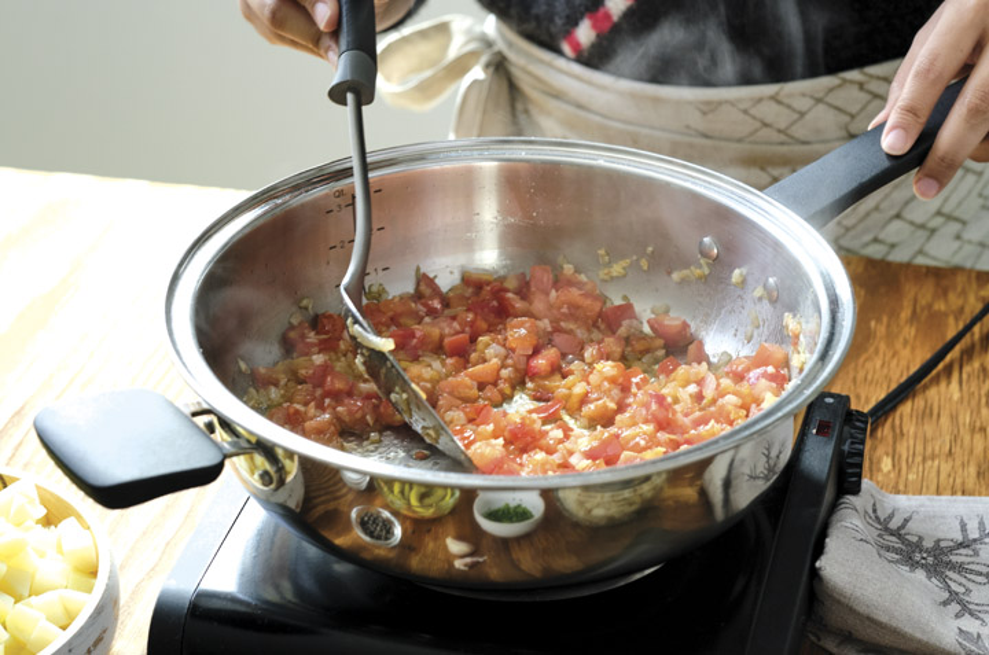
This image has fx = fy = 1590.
hey which is further back, the black pan handle seen at (856,169) or the pan handle seen at (133,446)
Answer: the black pan handle
